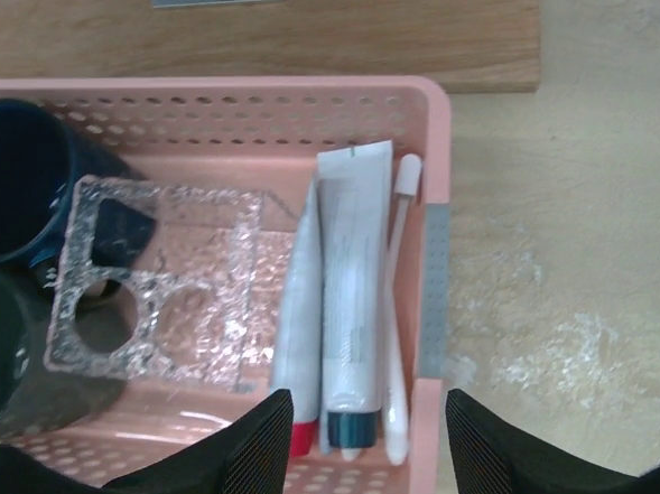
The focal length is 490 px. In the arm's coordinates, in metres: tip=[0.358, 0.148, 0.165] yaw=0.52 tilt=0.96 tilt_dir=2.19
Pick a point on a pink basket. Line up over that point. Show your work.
Pink basket: pixel (234, 131)
Where the gripper would land: (403, 388)
Offset right in the image ≈ -0.098 m
Offset up in the image ≈ 0.153 m
Image right, in the arm's axes = (cos(yaw), sin(yaw)) = (cos(0.52), sin(0.52)) = (0.868, 0.497)
Image up, in the arm's axes = (-sin(yaw), cos(yaw)) = (-0.497, 0.868)
Move = offset right × image right + offset up × image up = -0.098 × (0.868, 0.497) + 0.153 × (-0.497, 0.868) = (-0.161, 0.084) m
Target = tip + move = (0.358, 0.148) + (-0.161, 0.084) = (0.197, 0.232) m
Length of the move = √((-0.161)² + 0.084²) = 0.182 m
Lined up before the move (within 0.02 m)? 0.182 ≥ 0.02, so no
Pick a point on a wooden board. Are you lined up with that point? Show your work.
Wooden board: pixel (462, 42)
Where the gripper would land: (403, 388)
Offset right in the image ≈ 0.042 m
Offset up in the image ≈ 0.220 m
Image right, in the arm's axes = (cos(yaw), sin(yaw)) = (cos(0.52), sin(0.52)) = (0.868, 0.497)
Image up, in the arm's axes = (-sin(yaw), cos(yaw)) = (-0.497, 0.868)
Move = offset right × image right + offset up × image up = 0.042 × (0.868, 0.497) + 0.220 × (-0.497, 0.868) = (-0.073, 0.212) m
Target = tip + move = (0.358, 0.148) + (-0.073, 0.212) = (0.285, 0.360) m
Length of the move = √((-0.073)² + 0.212²) = 0.224 m
Lined up (within 0.02 m)? 0.224 ≥ 0.02, so no
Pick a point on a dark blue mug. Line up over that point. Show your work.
Dark blue mug: pixel (10, 159)
Where the gripper would land: (403, 388)
Offset right in the image ≈ -0.230 m
Offset up in the image ≈ 0.134 m
Image right, in the arm's axes = (cos(yaw), sin(yaw)) = (cos(0.52), sin(0.52)) = (0.868, 0.497)
Image up, in the arm's axes = (-sin(yaw), cos(yaw)) = (-0.497, 0.868)
Move = offset right × image right + offset up × image up = -0.230 × (0.868, 0.497) + 0.134 × (-0.497, 0.868) = (-0.266, 0.002) m
Target = tip + move = (0.358, 0.148) + (-0.266, 0.002) = (0.092, 0.150) m
Length of the move = √((-0.266)² + 0.002²) = 0.266 m
Lined up before the move (within 0.02 m)? 0.266 ≥ 0.02, so no
